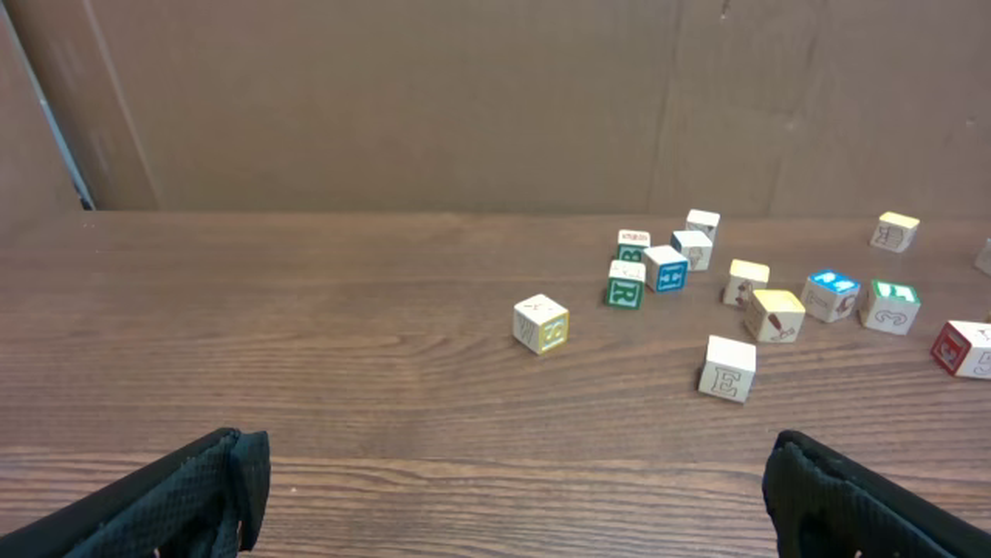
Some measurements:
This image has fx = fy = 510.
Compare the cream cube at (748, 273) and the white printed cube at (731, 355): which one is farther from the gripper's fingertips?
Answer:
the cream cube
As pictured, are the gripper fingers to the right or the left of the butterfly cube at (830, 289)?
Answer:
left
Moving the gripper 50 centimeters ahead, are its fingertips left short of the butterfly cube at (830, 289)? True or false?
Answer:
false
